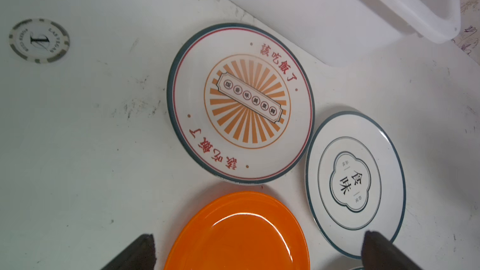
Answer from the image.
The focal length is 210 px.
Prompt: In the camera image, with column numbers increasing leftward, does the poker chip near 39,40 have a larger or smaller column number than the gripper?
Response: larger

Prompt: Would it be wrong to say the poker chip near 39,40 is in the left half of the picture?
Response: no

